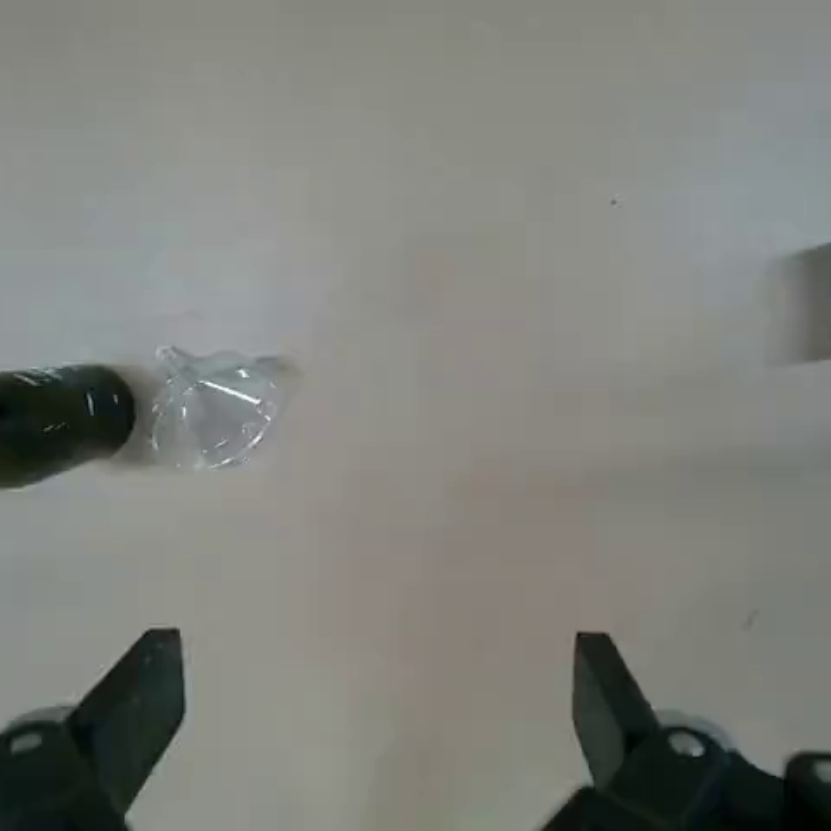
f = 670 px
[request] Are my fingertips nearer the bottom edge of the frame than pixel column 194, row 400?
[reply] Yep.
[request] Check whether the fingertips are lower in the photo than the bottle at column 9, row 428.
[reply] Yep.
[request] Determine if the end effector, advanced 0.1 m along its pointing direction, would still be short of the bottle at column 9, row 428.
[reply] Yep.
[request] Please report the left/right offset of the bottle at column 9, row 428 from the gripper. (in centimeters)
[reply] 28 cm to the left.
